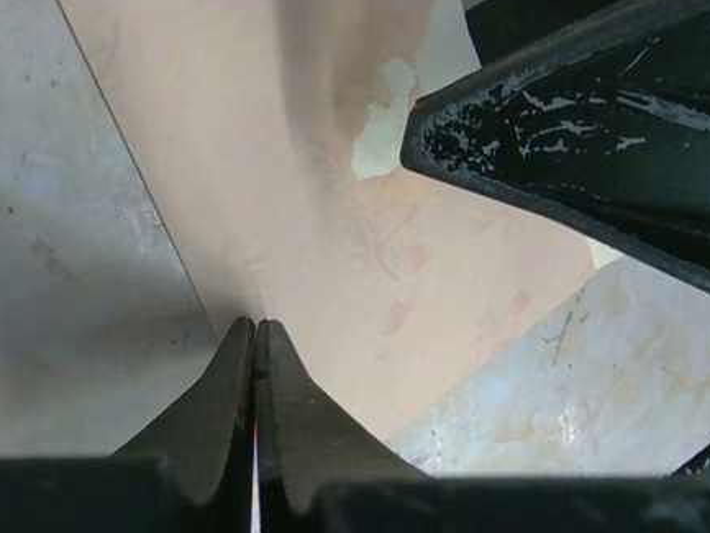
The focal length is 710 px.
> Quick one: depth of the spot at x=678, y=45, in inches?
around 4.2 inches
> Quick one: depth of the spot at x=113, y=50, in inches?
around 4.7 inches
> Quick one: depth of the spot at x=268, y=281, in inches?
around 6.0 inches
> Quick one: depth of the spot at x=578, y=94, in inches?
around 4.5 inches
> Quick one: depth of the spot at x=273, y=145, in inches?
around 5.7 inches
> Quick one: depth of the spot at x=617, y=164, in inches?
around 4.7 inches
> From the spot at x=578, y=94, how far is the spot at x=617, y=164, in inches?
around 0.5 inches
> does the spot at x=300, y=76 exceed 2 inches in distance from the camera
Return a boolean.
true
